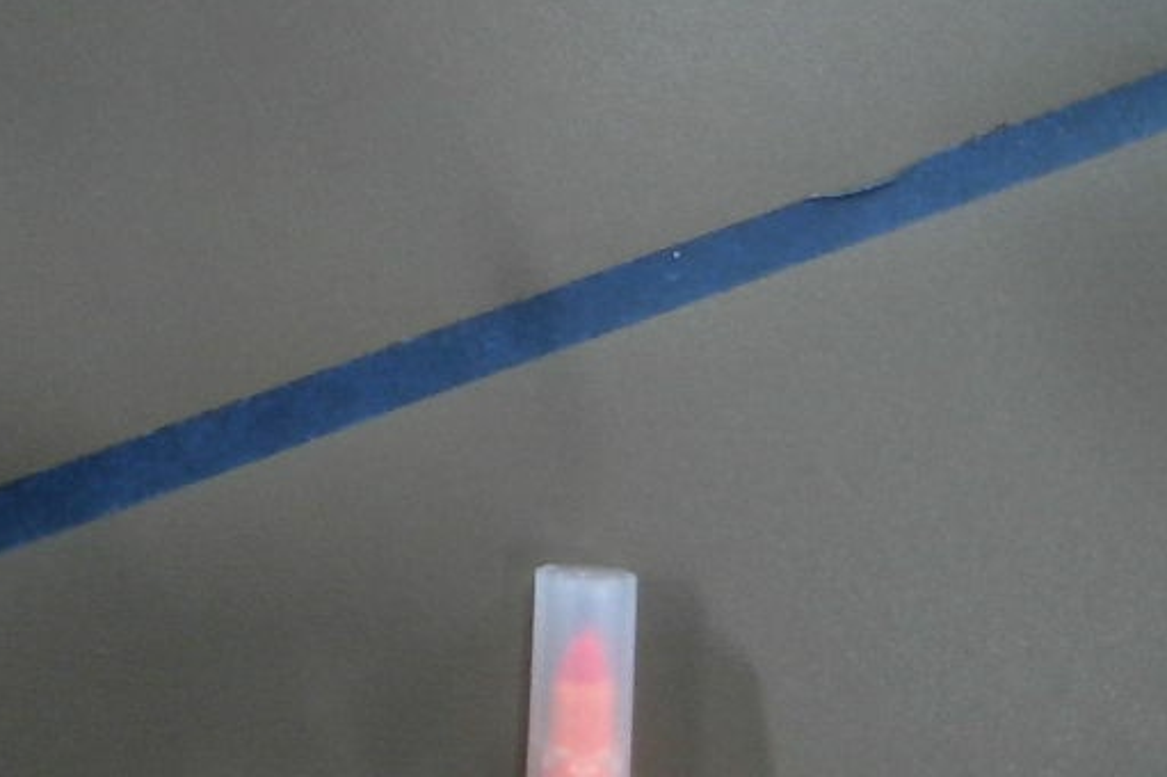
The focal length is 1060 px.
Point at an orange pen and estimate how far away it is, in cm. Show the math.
Position in the image: (581, 730)
Edge pixels: (534, 670), (632, 675)
Size in pixels = sqrt((632 - 534)^2 + (675 - 670)^2) = 98 px
Real size: about 1.5 cm
Distance from the camera = focal length * real size / size in pixels = 1060 * 1.5 / 98 = 16.2 cm
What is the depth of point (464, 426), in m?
0.173
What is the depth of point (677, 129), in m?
0.183
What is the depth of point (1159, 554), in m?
0.175
